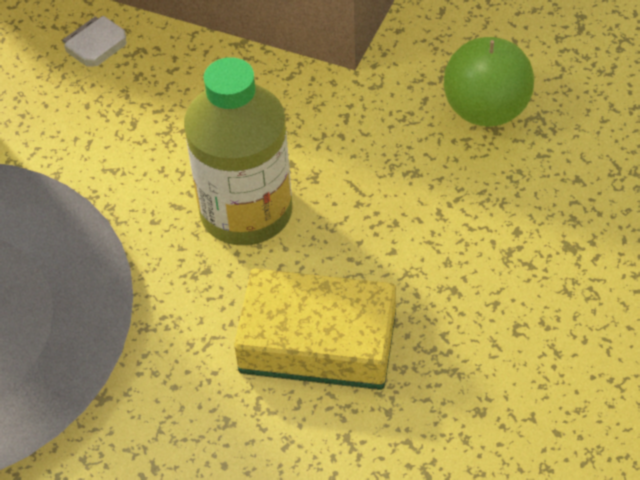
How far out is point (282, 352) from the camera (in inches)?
32.83

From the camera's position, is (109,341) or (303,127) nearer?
(109,341)

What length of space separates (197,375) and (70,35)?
0.307 metres

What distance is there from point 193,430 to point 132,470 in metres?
0.043

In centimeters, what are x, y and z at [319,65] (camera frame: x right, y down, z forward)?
(0.0, -12.6, 101.5)

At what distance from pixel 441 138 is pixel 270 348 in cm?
22.1

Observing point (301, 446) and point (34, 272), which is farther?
point (34, 272)

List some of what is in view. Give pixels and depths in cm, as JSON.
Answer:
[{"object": "bottle", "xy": [239, 156], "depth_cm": 84.9}, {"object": "sponge", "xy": [316, 329], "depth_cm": 84.1}]

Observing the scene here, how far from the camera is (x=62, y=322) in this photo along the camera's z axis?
0.882m

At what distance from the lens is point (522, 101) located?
943 mm

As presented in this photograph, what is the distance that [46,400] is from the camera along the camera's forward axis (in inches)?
33.17

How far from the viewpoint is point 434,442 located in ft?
2.719

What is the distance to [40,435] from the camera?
0.826 metres

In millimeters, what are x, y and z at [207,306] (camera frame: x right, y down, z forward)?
(-71, 42, 893)

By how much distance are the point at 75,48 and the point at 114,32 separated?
0.031 metres

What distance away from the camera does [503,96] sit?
93.4cm

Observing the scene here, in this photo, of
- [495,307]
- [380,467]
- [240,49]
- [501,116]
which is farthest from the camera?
[240,49]

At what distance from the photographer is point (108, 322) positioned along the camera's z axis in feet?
2.863
